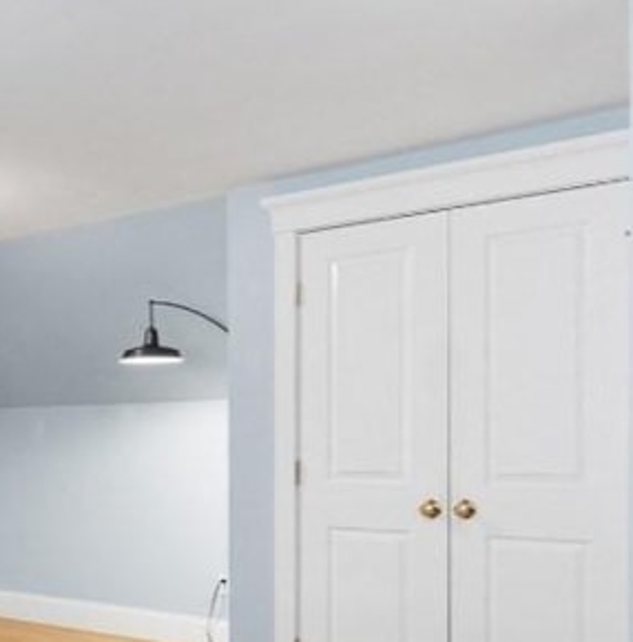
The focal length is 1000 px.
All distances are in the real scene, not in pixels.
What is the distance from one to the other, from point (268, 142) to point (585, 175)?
1208mm

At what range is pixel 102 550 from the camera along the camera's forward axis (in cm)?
611

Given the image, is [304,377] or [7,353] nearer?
[304,377]

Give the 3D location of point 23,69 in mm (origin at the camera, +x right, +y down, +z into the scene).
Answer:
(-911, -771, 3251)

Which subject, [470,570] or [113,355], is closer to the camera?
[470,570]

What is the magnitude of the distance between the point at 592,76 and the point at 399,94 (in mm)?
625

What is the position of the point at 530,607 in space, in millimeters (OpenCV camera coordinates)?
(784, 1052, 3563)

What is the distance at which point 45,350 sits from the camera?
20.2 feet

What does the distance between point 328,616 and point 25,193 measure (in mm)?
2394

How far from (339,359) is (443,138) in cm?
97

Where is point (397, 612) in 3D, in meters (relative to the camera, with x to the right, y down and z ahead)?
(0.32, 1.16, 3.90)

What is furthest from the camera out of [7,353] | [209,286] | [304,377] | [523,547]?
[7,353]

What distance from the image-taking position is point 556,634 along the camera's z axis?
138 inches

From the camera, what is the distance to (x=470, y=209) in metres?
3.85

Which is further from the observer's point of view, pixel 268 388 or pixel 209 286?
pixel 209 286

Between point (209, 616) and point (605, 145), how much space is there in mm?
3430

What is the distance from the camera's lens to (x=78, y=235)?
5452 millimetres

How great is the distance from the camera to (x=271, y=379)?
14.3 ft

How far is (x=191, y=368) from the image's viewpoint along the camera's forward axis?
18.3ft

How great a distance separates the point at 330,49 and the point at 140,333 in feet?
9.41

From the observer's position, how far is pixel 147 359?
489cm

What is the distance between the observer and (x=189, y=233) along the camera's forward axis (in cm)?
505

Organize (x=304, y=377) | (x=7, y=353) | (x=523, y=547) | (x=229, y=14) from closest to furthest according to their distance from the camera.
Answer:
1. (x=229, y=14)
2. (x=523, y=547)
3. (x=304, y=377)
4. (x=7, y=353)
